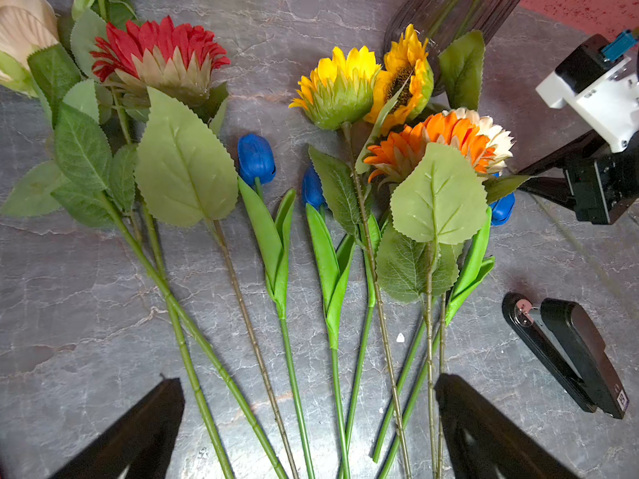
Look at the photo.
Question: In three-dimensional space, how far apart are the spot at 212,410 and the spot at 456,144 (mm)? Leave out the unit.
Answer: 273

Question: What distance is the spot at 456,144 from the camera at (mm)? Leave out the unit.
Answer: 212

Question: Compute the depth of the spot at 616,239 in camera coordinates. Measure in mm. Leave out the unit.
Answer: 394

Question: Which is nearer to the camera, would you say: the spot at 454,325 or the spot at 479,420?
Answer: spot at 479,420

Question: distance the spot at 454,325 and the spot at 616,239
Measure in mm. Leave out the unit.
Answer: 307

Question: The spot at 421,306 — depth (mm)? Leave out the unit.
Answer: 283

